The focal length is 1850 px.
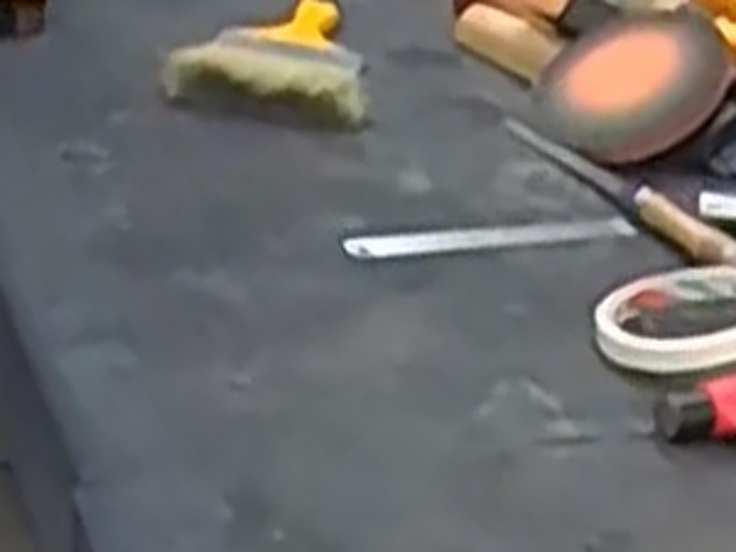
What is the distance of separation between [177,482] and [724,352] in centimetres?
27.1

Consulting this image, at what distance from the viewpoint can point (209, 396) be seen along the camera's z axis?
0.774 metres

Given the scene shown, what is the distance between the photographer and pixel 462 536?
704mm

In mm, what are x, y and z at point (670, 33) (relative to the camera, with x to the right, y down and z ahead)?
(178, -142, 1091)

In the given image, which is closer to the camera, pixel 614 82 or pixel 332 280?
pixel 332 280

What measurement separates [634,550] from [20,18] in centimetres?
59.6

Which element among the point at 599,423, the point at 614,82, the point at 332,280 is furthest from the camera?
the point at 614,82

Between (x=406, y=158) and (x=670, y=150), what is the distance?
0.490 feet

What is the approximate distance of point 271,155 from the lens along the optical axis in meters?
1.033

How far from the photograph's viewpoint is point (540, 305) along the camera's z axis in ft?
2.919

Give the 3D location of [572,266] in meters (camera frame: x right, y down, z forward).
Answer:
(0.104, -0.005, 0.941)

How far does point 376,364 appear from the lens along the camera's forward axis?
32.02 inches

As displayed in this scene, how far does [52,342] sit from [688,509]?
28.3 cm

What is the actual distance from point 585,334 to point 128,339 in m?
0.213

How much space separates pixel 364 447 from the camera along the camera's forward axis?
75.9 cm

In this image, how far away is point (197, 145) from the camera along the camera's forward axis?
1037 millimetres

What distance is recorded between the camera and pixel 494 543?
70.2cm

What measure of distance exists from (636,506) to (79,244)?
1.079ft

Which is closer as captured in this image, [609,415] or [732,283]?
[609,415]

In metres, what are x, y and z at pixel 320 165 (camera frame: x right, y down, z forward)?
(-0.027, -0.061, 1.023)

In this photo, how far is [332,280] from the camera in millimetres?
884

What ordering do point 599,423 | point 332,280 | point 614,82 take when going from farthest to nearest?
point 614,82 → point 332,280 → point 599,423
